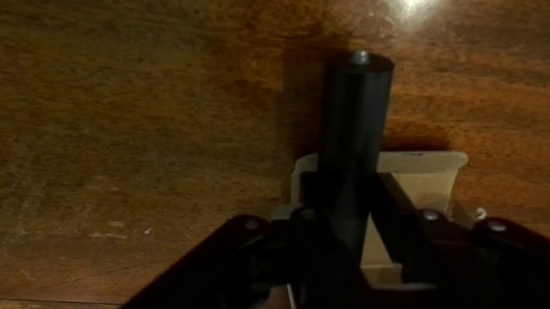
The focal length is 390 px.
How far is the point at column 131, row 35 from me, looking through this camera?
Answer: Roughly 15.9 centimetres.
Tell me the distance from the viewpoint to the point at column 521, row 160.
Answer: 20.2 centimetres, roughly.
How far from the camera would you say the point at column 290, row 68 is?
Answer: About 17.0 centimetres from the camera.
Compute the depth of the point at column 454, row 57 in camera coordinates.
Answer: I'd estimate 17.2 centimetres.
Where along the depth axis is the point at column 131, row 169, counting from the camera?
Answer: Roughly 19.0 centimetres.
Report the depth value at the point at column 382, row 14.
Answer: The depth is 16.1 centimetres.
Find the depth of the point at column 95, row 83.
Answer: 16.8 centimetres from the camera.
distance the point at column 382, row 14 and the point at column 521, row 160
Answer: Roughly 11.1 centimetres.
